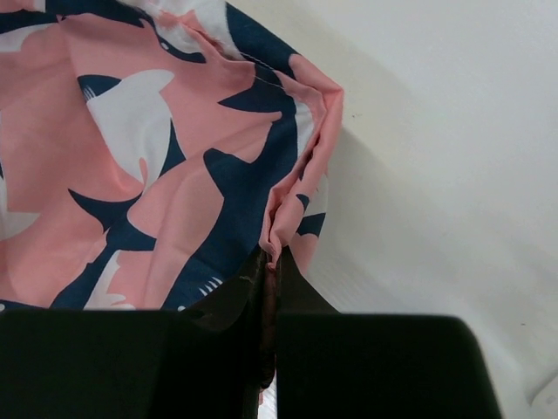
deeper object, pixel 428,282 vs pixel 338,100 - Pixel 428,282
pixel 172,92 z-depth - 0.21 m
distance camera to pixel 312,96 - 0.19 m
sensor-to-pixel 327,24 distance - 0.23 m
estimated depth of pixel 194,147 - 0.20 m
